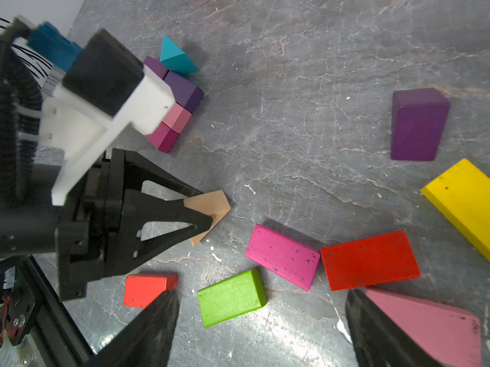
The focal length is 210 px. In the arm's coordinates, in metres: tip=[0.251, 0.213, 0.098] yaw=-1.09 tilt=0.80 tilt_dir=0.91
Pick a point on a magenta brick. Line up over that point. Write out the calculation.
Magenta brick: at (283, 255)
Going straight down, the gripper lands at: (300, 275)
Gap right in the image ≈ -0.015 m
Gap up in the image ≈ 0.013 m
Image right, in the arm's axes = (cos(yaw), sin(yaw)) = (cos(-1.09), sin(-1.09)) = (0.462, -0.887)
Image up, in the arm's axes = (-sin(yaw), cos(yaw)) = (0.887, 0.462)
Move = gap right × image right + gap up × image up = -0.015 × (0.462, -0.887) + 0.013 × (0.887, 0.462) = (0.005, 0.019) m
Goal = tip + move = (0.251, 0.213) + (0.005, 0.019) = (0.256, 0.232) m
Distance to move = √(0.005² + 0.019²) = 0.01965 m
Lined up to begin with (within 0.02 m)? 0.01965 < 0.02, so yes
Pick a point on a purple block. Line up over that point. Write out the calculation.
Purple block: at (420, 106)
Going straight down, the gripper lands at: (300, 275)
Gap right in the image ≈ 0.090 m
Gap up in the image ≈ 0.110 m
Image right, in the arm's axes = (cos(yaw), sin(yaw)) = (cos(-1.09), sin(-1.09)) = (0.462, -0.887)
Image up, in the arm's axes = (-sin(yaw), cos(yaw)) = (0.887, 0.462)
Move = gap right × image right + gap up × image up = 0.090 × (0.462, -0.887) + 0.110 × (0.887, 0.462) = (0.139, -0.029) m
Goal = tip + move = (0.251, 0.213) + (0.139, -0.029) = (0.390, 0.184) m
Distance to move = √(0.139² + (-0.029)²) = 0.142 m
Lined up to begin with (within 0.02 m)? 0.142 ≥ 0.02, so no
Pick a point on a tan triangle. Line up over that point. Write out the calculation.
Tan triangle: at (210, 203)
Going straight down, the gripper lands at: (300, 275)
Gap right in the image ≈ -0.088 m
Gap up in the image ≈ 0.057 m
Image right, in the arm's axes = (cos(yaw), sin(yaw)) = (cos(-1.09), sin(-1.09)) = (0.462, -0.887)
Image up, in the arm's axes = (-sin(yaw), cos(yaw)) = (0.887, 0.462)
Move = gap right × image right + gap up × image up = -0.088 × (0.462, -0.887) + 0.057 × (0.887, 0.462) = (0.010, 0.104) m
Goal = tip + move = (0.251, 0.213) + (0.010, 0.104) = (0.261, 0.317) m
Distance to move = √(0.010² + 0.104²) = 0.104 m
Lined up to begin with (within 0.02 m)? 0.104 ≥ 0.02, so no
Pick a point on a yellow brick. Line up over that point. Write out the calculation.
Yellow brick: at (453, 189)
Going straight down, the gripper lands at: (300, 275)
Gap right in the image ≈ 0.104 m
Gap up in the image ≈ 0.057 m
Image right, in the arm's axes = (cos(yaw), sin(yaw)) = (cos(-1.09), sin(-1.09)) = (0.462, -0.887)
Image up, in the arm's axes = (-sin(yaw), cos(yaw)) = (0.887, 0.462)
Move = gap right × image right + gap up × image up = 0.104 × (0.462, -0.887) + 0.057 × (0.887, 0.462) = (0.099, -0.066) m
Goal = tip + move = (0.251, 0.213) + (0.099, -0.066) = (0.350, 0.147) m
Distance to move = √(0.099² + (-0.066)²) = 0.119 m
Lined up to begin with (within 0.02 m)? 0.119 ≥ 0.02, so no
